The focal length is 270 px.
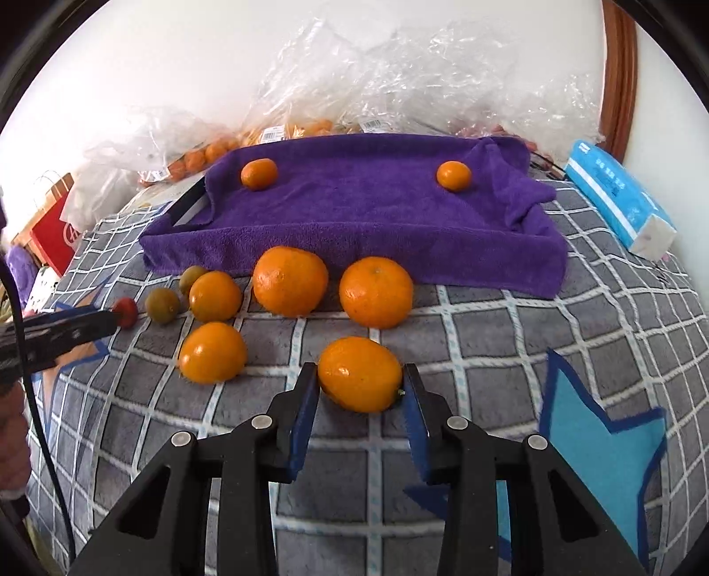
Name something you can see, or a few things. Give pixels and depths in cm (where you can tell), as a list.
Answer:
- purple towel [367,208]: 22.2 cm
- red bag [53,231]
- small oval orange [360,373]: 10.3 cm
- blue tissue pack [621,204]

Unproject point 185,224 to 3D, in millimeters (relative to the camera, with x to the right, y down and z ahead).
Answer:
(-164, -73, 213)

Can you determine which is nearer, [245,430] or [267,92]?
[245,430]

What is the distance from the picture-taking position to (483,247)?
0.476 feet

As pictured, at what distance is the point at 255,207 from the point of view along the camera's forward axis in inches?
9.61

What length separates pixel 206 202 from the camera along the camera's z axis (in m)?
0.26

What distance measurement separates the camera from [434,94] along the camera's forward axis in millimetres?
262

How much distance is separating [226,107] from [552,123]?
58.4 centimetres

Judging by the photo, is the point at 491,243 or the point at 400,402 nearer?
the point at 400,402

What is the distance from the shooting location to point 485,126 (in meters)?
0.28

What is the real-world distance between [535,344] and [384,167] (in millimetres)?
240

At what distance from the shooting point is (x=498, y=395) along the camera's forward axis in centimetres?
11.7

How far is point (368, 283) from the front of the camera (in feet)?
0.45

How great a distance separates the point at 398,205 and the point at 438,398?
0.17 m

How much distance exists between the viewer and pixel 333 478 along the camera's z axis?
0.10 m

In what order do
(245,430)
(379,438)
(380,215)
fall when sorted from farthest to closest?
(380,215), (379,438), (245,430)

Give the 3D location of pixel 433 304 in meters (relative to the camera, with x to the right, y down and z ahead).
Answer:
(0.044, 0.002, 0.158)

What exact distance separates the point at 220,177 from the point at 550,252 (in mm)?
327
